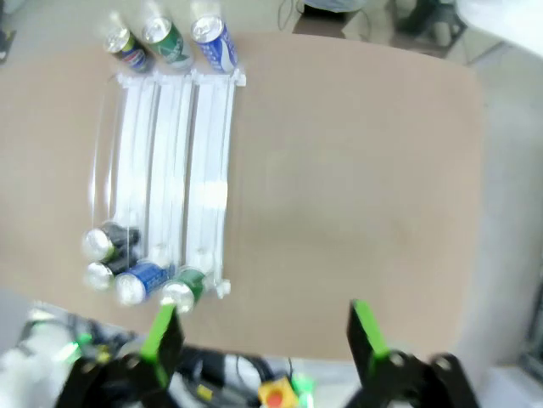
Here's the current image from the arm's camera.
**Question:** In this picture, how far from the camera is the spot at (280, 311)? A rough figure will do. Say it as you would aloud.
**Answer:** Fifty-four centimetres.

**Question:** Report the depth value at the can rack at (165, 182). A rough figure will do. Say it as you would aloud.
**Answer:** Fifty-three centimetres.

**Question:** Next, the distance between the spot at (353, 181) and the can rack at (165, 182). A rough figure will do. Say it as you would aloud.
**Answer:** Thirty-three centimetres.

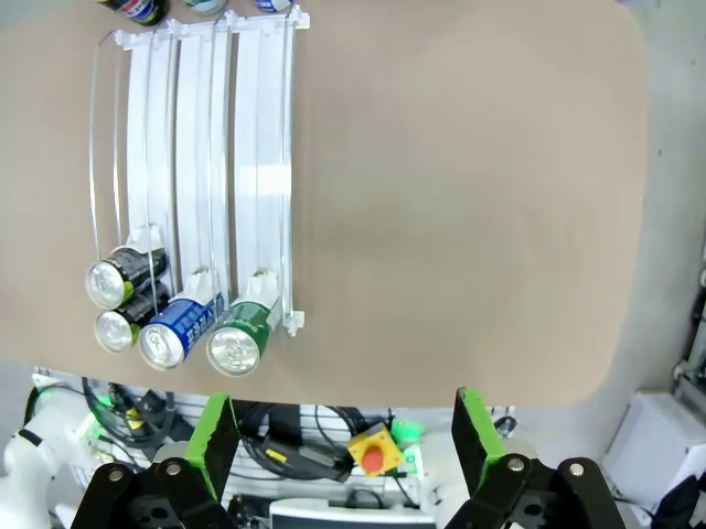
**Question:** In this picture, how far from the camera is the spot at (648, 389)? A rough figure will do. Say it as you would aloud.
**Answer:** One hundred fifty-five centimetres.

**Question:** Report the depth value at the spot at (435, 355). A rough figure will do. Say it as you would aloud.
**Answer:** Fifty-two centimetres.

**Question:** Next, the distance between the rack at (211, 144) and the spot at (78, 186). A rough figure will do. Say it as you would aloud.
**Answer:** Twenty-one centimetres.

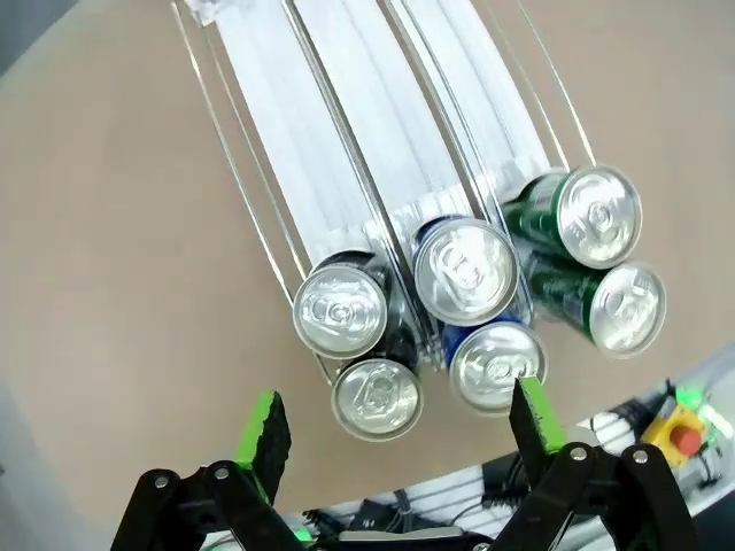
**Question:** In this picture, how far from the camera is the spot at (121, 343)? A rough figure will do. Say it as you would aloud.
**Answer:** Thirty-eight centimetres.

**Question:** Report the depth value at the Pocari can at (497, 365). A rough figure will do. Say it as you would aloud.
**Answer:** Twenty centimetres.

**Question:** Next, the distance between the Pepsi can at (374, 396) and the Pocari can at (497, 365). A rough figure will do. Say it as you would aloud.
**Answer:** Seven centimetres.

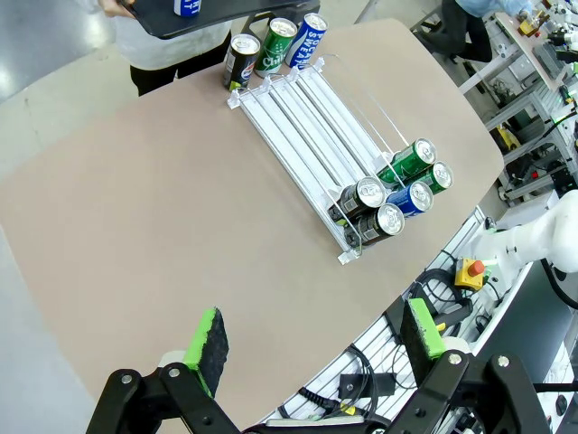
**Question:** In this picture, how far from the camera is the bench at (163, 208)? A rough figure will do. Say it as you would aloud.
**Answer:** Fifty-one centimetres.

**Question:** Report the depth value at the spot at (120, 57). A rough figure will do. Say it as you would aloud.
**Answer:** One hundred forty-eight centimetres.

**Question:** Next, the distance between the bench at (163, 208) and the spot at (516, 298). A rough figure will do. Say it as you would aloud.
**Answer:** One hundred two centimetres.

